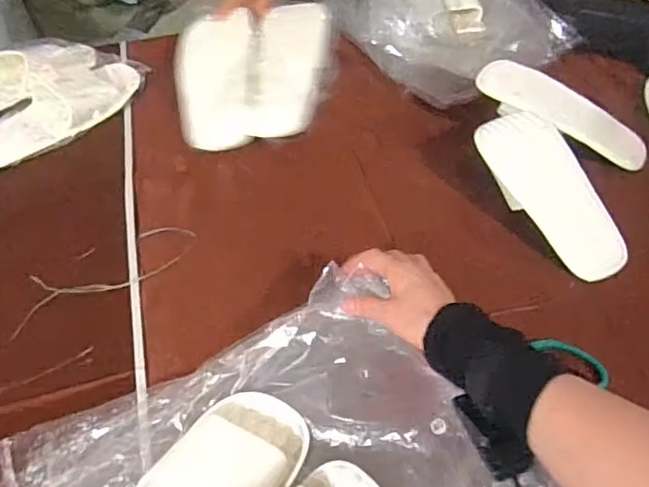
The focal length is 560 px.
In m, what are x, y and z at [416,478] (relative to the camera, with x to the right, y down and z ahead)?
(0.077, 0.196, 0.480)

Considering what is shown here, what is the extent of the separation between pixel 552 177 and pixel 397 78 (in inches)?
12.87

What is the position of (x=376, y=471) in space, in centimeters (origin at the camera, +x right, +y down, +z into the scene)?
(4.5, 19.2, 48.6)

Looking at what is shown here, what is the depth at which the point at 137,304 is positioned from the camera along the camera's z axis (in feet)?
2.048

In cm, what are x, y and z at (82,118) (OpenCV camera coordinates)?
(-34.9, -18.2, 81.9)

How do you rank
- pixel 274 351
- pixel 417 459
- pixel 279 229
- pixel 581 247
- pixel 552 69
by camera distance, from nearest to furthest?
pixel 417 459, pixel 274 351, pixel 581 247, pixel 279 229, pixel 552 69

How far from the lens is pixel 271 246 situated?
26.51 inches

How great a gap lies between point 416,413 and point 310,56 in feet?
1.759

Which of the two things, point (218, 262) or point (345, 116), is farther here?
point (345, 116)

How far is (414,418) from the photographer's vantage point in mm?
512

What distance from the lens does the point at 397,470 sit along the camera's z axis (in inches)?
19.13

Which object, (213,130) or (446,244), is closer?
(446,244)

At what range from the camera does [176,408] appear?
528 millimetres

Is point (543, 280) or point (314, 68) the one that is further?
point (314, 68)

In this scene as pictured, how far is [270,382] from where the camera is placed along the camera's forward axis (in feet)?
1.744

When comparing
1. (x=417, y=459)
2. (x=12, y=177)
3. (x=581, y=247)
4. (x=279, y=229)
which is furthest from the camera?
(x=12, y=177)

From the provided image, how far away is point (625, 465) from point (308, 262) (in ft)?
1.342

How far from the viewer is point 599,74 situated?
830 millimetres

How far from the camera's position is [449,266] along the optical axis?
0.655 m

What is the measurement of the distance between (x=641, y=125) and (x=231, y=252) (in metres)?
0.588

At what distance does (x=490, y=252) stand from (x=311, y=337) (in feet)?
0.817

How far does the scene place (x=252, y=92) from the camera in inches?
31.67

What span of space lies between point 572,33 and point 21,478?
900 mm
